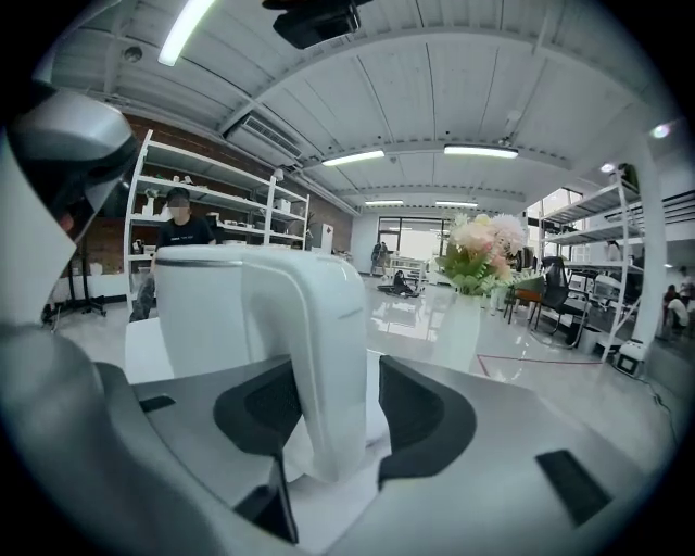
[request] So how far away from us is pixel (386, 307) in this picture?
[A] 1.60 m
[B] 2.40 m
[reply] [B]
[request] I want to know how far pixel (345, 184) is from the camera.
[A] 2.24 m
[B] 9.18 m
[C] 1.11 m
[D] 4.53 m
[reply] [D]
[request] What depth does the camera see pixel (393, 304) at?
[A] 0.28 m
[B] 1.24 m
[C] 2.60 m
[D] 0.59 m
[reply] [C]
[request] what depth is pixel (252, 178) at
[A] 3.67 m
[B] 2.23 m
[reply] [B]
